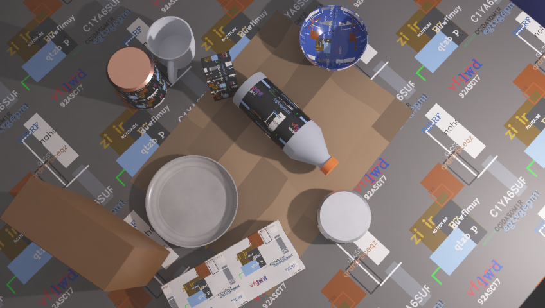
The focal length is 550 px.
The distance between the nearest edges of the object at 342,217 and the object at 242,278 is 5.1 centimetres.
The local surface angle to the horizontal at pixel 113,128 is 0 degrees.
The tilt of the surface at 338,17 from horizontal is 54 degrees.
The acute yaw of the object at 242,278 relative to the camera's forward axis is 64 degrees.
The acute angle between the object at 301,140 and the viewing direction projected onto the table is 41 degrees.
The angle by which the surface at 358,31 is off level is 57 degrees.
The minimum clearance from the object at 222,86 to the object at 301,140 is 0.9 centimetres.
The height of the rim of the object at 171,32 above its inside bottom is 5.9 centimetres.
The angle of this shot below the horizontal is 79 degrees.
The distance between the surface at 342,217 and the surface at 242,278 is 18.1 centimetres.
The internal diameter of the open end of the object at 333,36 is 11.1 centimetres.
